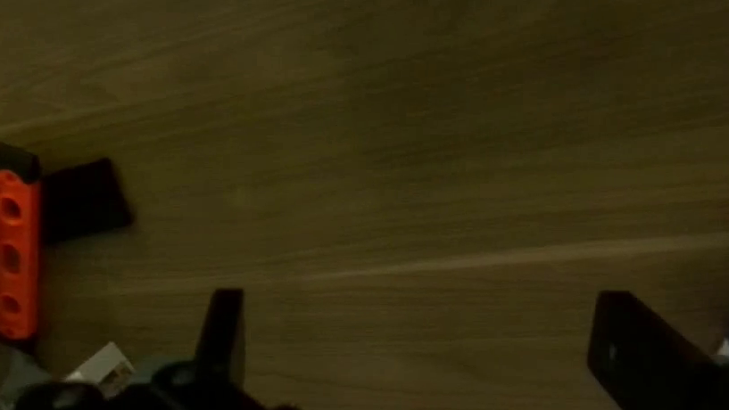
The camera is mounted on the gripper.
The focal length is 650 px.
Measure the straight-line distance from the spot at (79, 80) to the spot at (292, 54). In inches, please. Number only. 7.9
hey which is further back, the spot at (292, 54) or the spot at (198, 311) spot at (198, 311)
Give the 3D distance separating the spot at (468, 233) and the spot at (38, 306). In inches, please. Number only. 17.2
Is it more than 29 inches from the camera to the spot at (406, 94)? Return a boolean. false
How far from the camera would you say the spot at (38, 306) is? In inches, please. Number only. 25.2
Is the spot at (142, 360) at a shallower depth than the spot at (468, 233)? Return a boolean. false
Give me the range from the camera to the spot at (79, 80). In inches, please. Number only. 22.2
